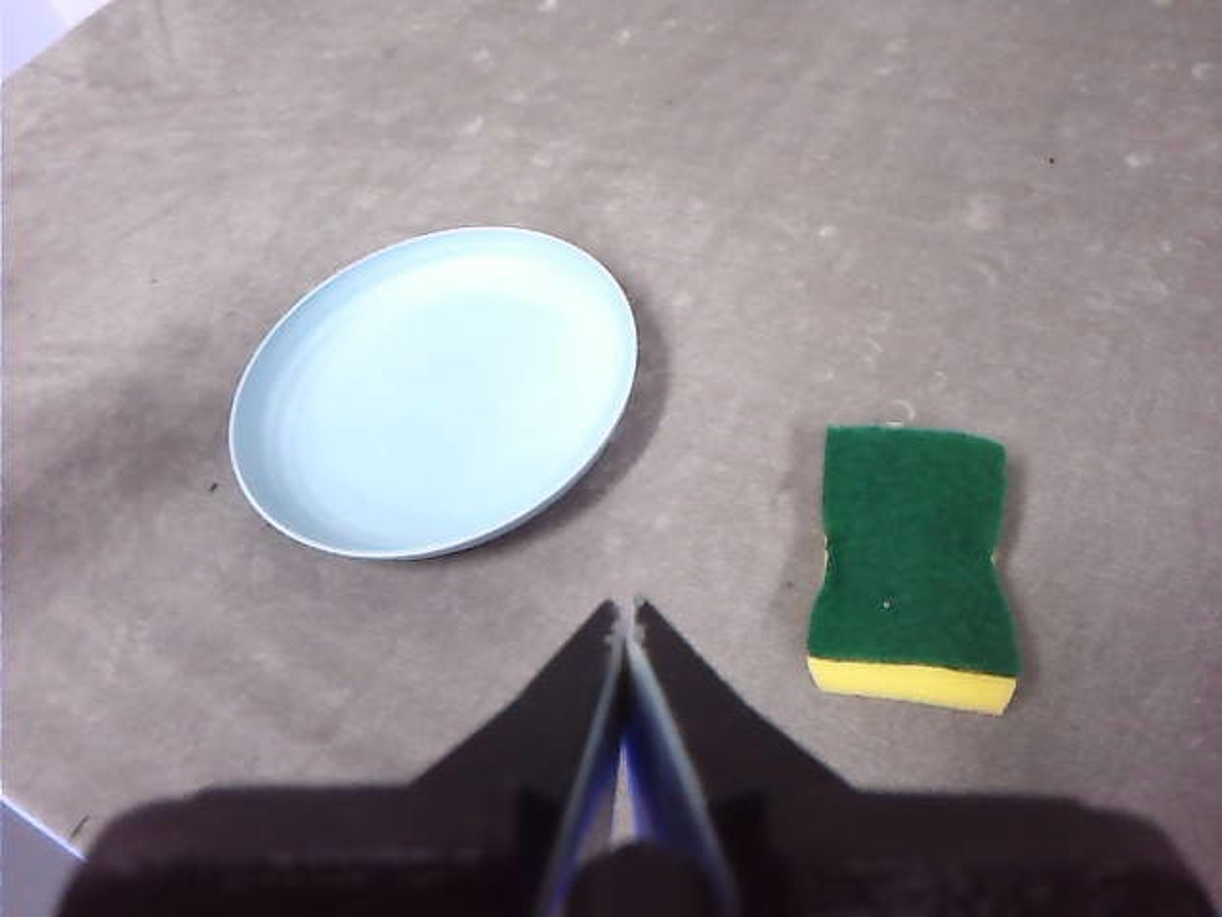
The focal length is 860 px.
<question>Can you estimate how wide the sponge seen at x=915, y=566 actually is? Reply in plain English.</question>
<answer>Probably around 6.2 cm.</answer>
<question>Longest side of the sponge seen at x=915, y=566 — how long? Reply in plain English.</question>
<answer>I make the sponge seen at x=915, y=566 about 10.3 cm.</answer>
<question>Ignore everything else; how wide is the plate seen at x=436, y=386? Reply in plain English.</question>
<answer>roughly 19.6 cm</answer>
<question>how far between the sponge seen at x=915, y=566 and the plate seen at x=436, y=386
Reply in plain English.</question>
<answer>Best guess: 24.7 cm.</answer>
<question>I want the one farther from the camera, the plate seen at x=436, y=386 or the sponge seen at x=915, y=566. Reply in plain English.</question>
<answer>The plate sits farther back.</answer>
